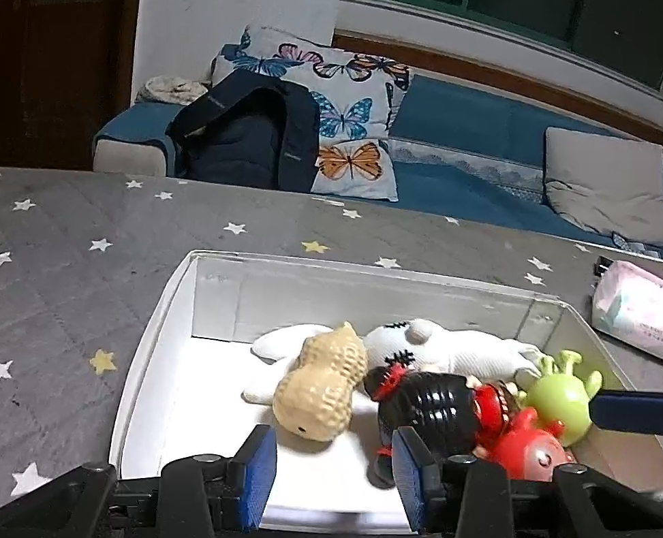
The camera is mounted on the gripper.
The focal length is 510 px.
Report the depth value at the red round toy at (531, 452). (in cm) 24
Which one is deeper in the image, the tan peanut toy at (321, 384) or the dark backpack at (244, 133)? dark backpack
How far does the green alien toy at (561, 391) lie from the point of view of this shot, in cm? 29
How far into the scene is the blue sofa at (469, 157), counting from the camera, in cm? 190
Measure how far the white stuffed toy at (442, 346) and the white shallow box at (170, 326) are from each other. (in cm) 17
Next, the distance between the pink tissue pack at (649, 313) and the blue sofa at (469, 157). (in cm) 156
